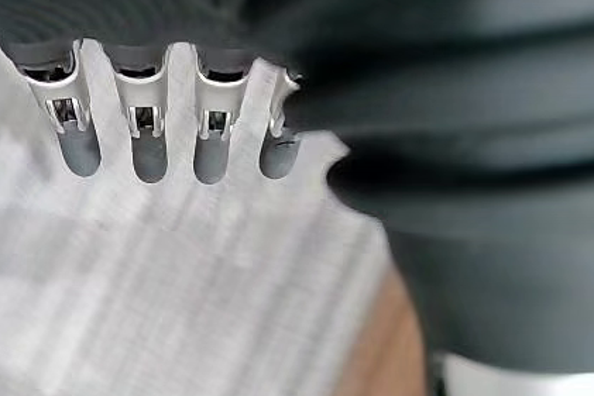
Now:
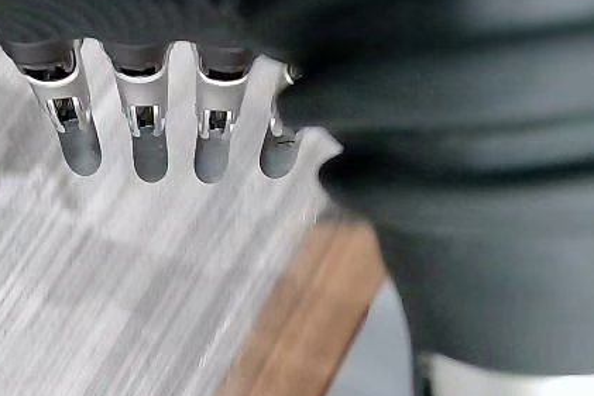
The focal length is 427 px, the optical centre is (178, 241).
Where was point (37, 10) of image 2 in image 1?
on the gripper
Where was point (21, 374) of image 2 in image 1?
out of view
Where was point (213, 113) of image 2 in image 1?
on the gripper
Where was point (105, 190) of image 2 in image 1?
[228, 230]
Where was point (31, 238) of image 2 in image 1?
[173, 281]
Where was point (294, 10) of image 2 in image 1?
on the gripper
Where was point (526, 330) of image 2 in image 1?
on the gripper
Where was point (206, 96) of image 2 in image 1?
on the gripper
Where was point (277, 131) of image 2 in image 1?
on the gripper
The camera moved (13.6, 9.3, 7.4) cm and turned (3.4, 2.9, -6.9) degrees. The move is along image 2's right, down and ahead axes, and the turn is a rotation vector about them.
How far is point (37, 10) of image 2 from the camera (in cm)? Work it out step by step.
Same point in image 1: it moves with the camera, so can't triangulate
Depth ≈ 8.1 cm
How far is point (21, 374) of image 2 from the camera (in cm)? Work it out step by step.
Same point in image 1: out of view, so can't triangulate
Depth ≈ 54.1 cm
